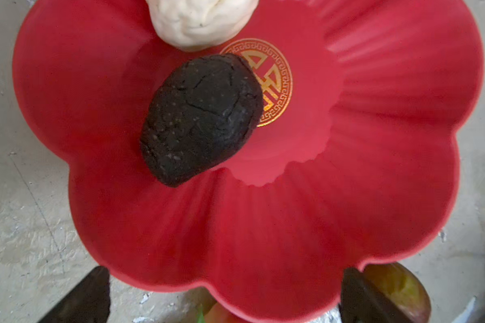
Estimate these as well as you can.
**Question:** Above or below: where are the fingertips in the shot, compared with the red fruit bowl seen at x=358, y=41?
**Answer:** Below

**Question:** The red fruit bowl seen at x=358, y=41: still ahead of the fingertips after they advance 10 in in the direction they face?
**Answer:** No

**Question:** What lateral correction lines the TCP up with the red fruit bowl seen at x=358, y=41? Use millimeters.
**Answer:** right 93

